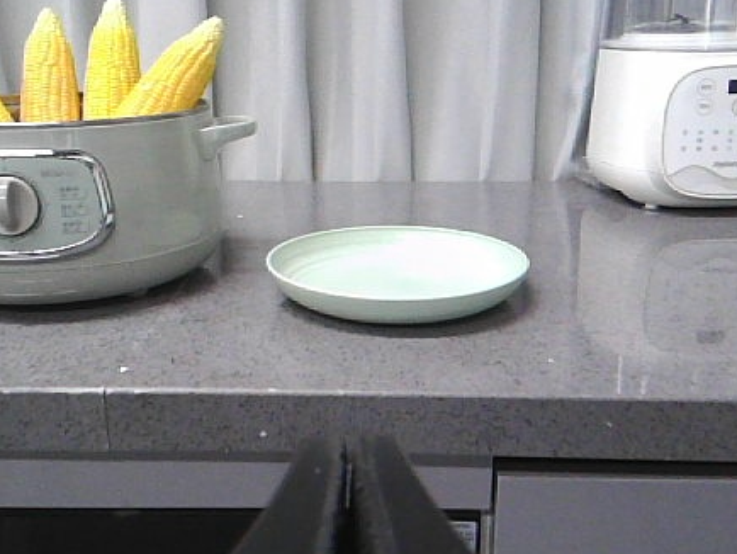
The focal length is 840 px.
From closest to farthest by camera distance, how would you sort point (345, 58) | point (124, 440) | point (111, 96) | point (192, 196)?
point (124, 440) → point (192, 196) → point (111, 96) → point (345, 58)

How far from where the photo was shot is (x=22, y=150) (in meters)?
0.55

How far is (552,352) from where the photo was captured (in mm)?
537

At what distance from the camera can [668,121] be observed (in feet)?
2.79

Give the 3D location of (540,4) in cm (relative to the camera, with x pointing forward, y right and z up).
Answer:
(102.8, 20.7, 32.8)

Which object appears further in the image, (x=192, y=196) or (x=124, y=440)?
(x=192, y=196)

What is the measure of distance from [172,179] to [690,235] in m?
0.49

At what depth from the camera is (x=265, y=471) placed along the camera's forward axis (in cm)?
50.8

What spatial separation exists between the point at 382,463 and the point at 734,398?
1.383ft

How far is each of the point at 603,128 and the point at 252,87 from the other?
43.5cm

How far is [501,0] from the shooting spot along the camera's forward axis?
101.1cm

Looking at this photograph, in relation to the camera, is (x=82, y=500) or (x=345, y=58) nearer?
(x=82, y=500)

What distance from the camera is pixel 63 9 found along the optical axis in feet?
3.36

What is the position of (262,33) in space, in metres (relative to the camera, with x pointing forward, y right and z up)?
(1.048, -0.132, 0.302)

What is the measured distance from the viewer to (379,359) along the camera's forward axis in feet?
1.72

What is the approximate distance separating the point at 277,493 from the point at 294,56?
0.98 m

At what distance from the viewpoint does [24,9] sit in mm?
1045

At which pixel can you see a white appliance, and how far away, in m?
[703, 106], 0.843 m
